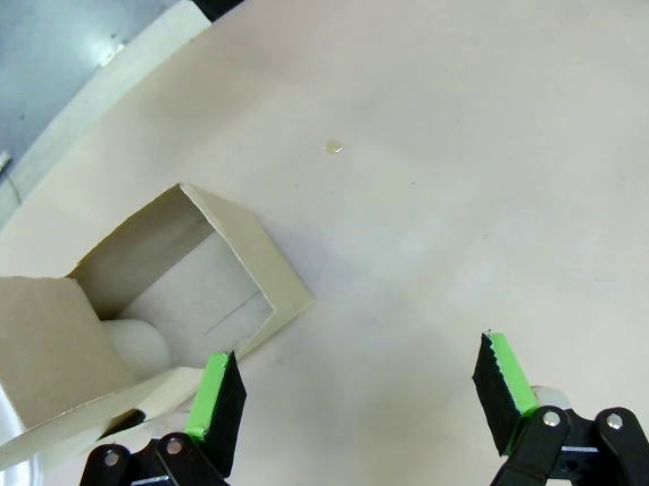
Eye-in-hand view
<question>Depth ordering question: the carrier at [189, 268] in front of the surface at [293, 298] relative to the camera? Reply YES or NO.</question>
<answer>NO.</answer>
